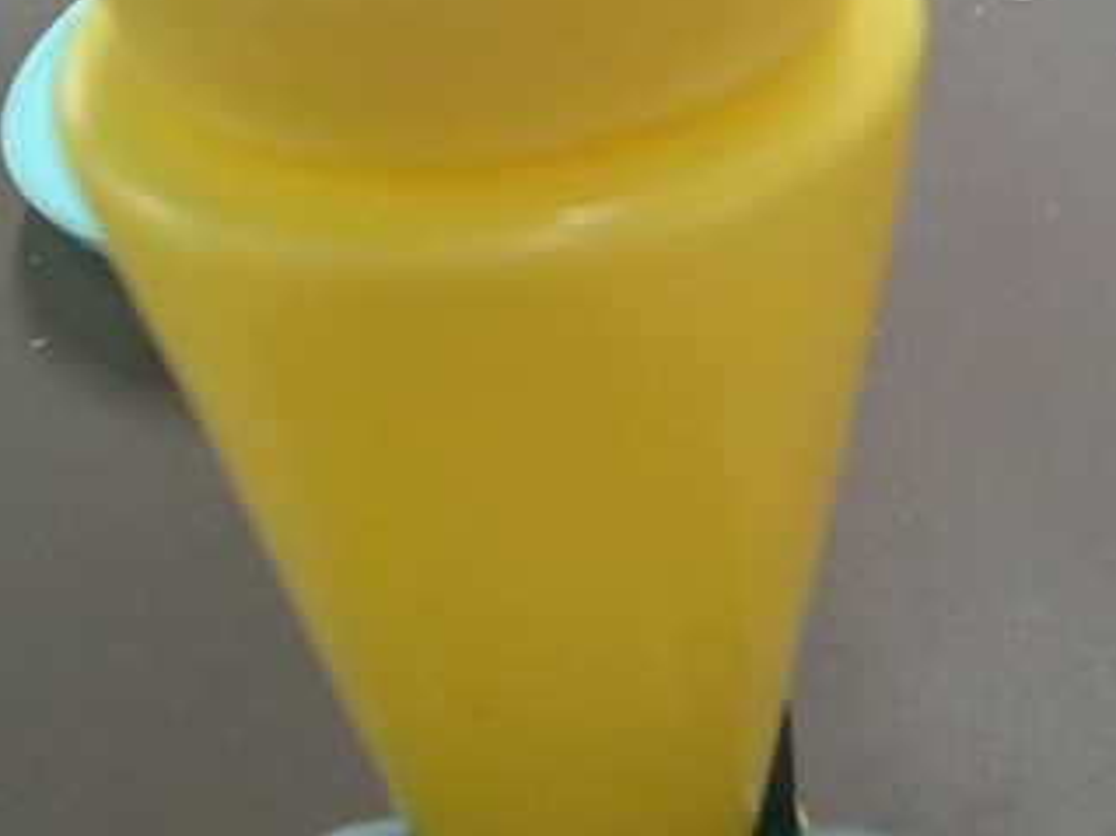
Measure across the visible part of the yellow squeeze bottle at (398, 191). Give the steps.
Actual size ≈ 4.4 cm
Opposite edges: (65, 70), (857, 357)
Apparent size = √((857 − 65)² + (357 − 70)²) = 842 px
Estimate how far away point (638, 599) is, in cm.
7.8
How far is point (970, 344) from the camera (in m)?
0.25
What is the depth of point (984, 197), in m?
0.28
